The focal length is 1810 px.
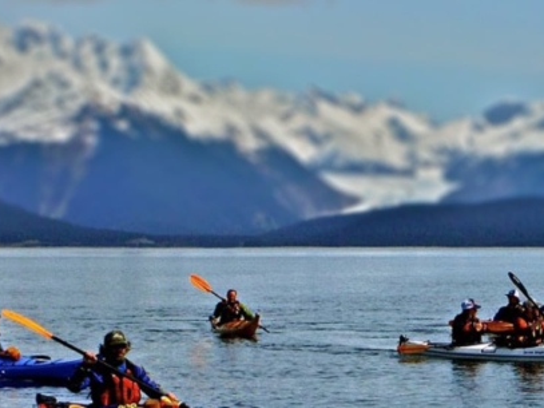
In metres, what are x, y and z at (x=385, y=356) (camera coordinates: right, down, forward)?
(4.99, 6.71, 79.53)

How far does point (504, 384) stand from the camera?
68054mm

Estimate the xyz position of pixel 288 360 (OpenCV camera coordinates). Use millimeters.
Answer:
(704, 6861, 79522)

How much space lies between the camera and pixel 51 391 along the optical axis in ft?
213

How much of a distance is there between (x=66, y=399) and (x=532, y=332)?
64.9 ft

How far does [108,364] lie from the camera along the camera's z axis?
45201mm

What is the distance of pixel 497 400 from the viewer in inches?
2528

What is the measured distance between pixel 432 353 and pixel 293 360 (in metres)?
7.24

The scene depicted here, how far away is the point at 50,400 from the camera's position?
4906cm

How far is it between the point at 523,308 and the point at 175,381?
46.1 feet

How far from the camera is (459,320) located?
2899 inches

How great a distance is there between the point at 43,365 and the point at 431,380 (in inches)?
582

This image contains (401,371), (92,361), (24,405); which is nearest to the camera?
(92,361)

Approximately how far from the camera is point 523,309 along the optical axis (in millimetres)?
71680

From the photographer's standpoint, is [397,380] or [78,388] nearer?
[78,388]

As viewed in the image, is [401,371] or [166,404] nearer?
[166,404]

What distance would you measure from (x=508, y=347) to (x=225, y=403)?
13.7 m

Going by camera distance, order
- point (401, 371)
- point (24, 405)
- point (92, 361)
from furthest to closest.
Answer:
1. point (401, 371)
2. point (24, 405)
3. point (92, 361)

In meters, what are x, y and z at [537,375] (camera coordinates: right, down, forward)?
(10.34, 6.66, 70.03)

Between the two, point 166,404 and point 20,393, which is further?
point 20,393

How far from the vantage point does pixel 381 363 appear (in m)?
76.4

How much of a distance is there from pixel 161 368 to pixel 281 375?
6237 millimetres

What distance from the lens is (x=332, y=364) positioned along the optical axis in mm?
77102
